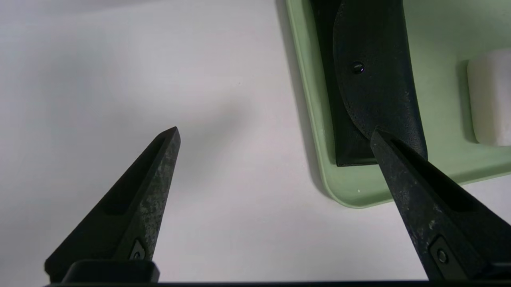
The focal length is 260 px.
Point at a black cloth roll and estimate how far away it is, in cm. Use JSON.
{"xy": [374, 91], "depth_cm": 20.8}
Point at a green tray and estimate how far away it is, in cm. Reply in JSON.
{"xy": [359, 191], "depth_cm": 24.2}
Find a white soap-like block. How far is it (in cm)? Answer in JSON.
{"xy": [491, 99], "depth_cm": 22.5}
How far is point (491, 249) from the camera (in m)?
0.065
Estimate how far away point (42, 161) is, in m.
0.227
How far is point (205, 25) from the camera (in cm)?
23.5
